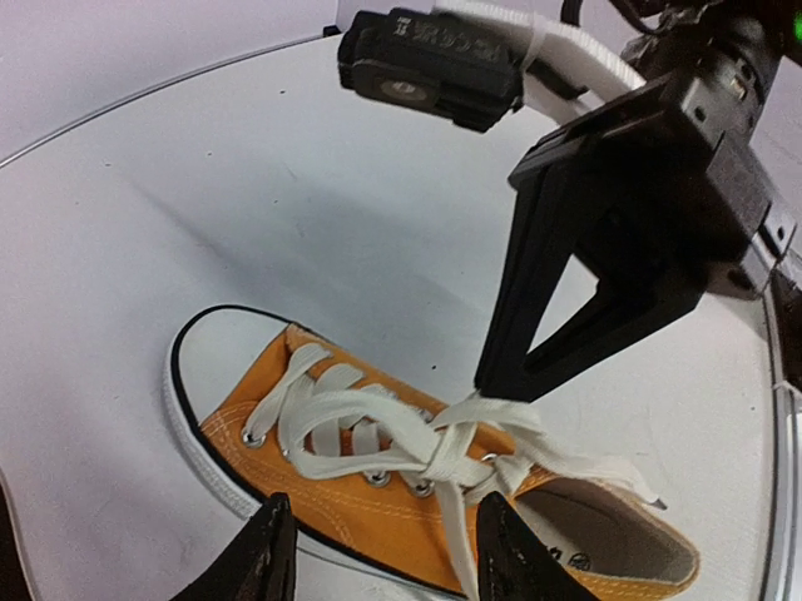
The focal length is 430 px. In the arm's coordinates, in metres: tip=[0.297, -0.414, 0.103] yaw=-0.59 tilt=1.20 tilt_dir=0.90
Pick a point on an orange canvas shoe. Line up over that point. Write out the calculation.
Orange canvas shoe: at (385, 470)
Going straight down, the gripper lands at: (356, 545)
Gap right in the picture ≈ 0.006 m
Gap up in the picture ≈ 0.025 m
Picture right, in the arm's axes = (cos(yaw), sin(yaw)) = (cos(-0.59), sin(-0.59)) = (0.831, -0.556)
Picture up, in the arm's axes = (-sin(yaw), cos(yaw)) = (0.556, 0.831)
Move = gap right * picture right + gap up * picture up = 0.006 * (0.831, -0.556) + 0.025 * (0.556, 0.831) = (0.019, 0.017) m
New position = tip + move = (0.297, -0.414) + (0.019, 0.017) = (0.316, -0.397) m
Distance to move = sqrt(0.019^2 + 0.017^2) = 0.025 m
Lined up to begin with (within 0.02 m)? 0.025 >= 0.02, so no
